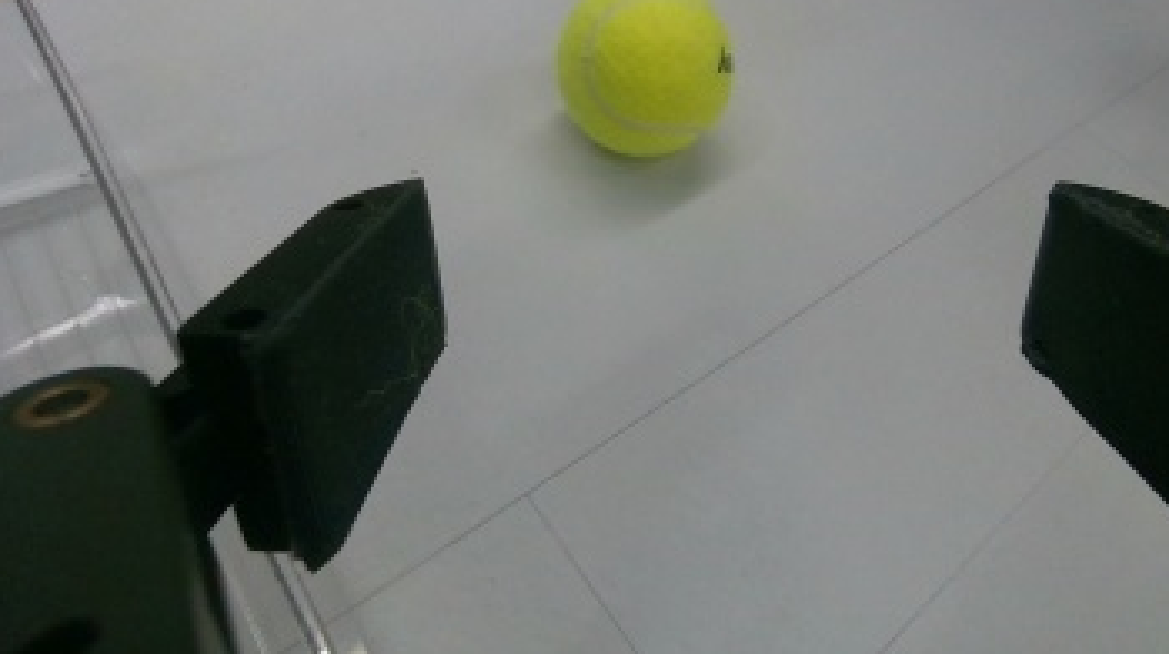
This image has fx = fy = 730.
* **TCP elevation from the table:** 121 mm.
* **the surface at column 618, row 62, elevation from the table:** 50 mm.
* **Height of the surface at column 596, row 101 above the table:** 35 mm.
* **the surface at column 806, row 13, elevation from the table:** 0 mm.
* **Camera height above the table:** 203 mm.
